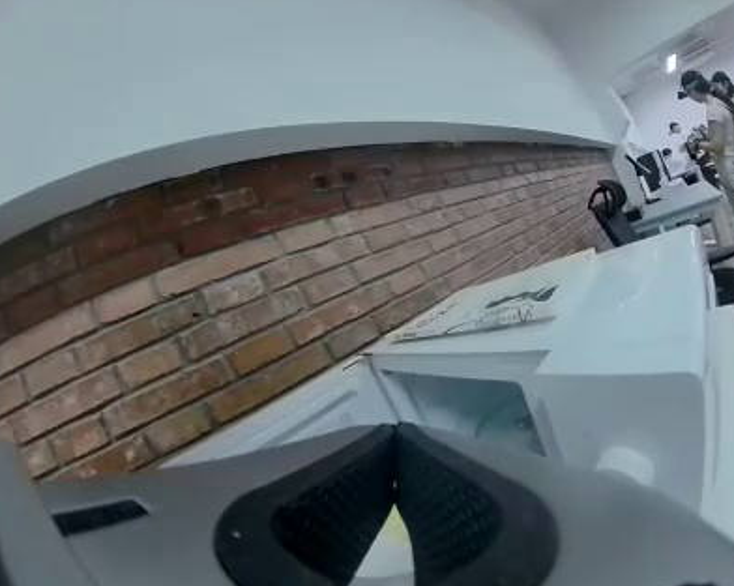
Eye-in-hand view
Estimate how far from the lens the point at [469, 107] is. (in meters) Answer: 0.751 meters
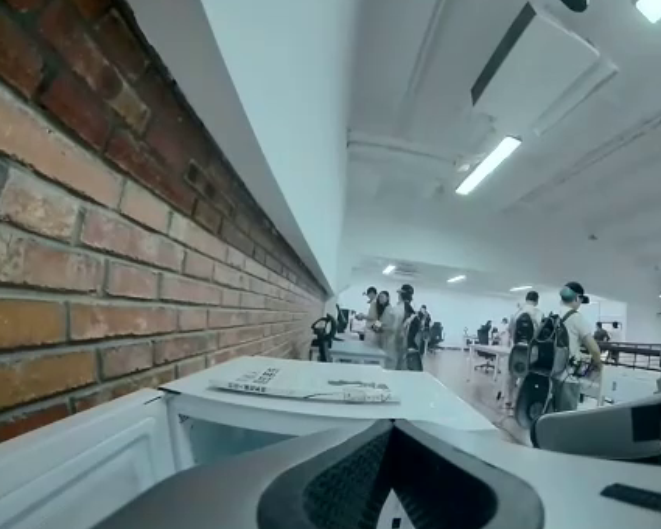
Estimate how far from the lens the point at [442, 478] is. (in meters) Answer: 0.053 meters
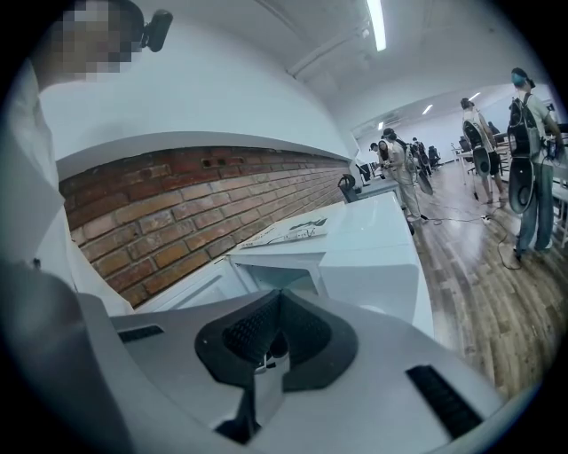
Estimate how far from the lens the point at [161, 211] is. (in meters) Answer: 0.362 meters
